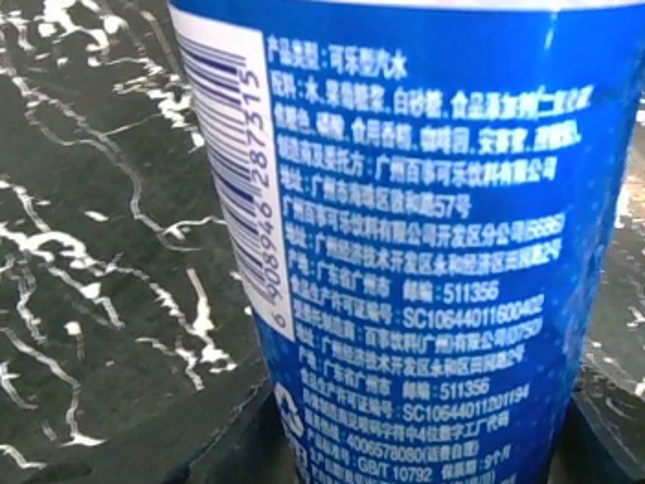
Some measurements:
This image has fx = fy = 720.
Along the camera's viewing axis, the point at column 85, row 30 is 41.7 cm out.
The point at column 644, row 407 lies at roughly 9.3 cm from the camera.
Of the point at column 90, row 10 and the point at column 291, row 135, the camera is closer to the point at column 291, row 135.
The point at column 396, row 276 has a depth from the camera of 6.7 cm.
The distance between the camera and the point at column 197, row 424 comes out to 9.0 cm.
Measured in 3D, the distance from the point at column 90, row 10 to the point at column 85, row 30 is 1.2 cm.
The distance from the camera to the point at column 364, row 446 is 7.8 cm.
